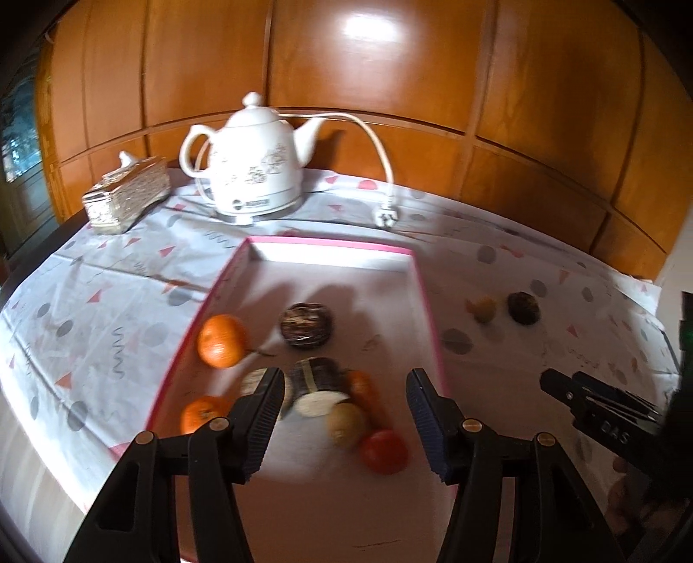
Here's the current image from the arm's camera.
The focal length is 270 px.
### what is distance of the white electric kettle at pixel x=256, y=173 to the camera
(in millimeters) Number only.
322

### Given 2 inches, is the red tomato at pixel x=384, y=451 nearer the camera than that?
no

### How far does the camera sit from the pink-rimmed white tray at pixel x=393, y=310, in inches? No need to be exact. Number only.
10

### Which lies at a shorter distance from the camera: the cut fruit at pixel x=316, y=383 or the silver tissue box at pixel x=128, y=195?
cut fruit

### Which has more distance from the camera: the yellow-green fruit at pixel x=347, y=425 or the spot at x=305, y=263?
spot at x=305, y=263

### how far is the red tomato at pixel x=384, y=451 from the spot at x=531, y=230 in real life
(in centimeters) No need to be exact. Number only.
52

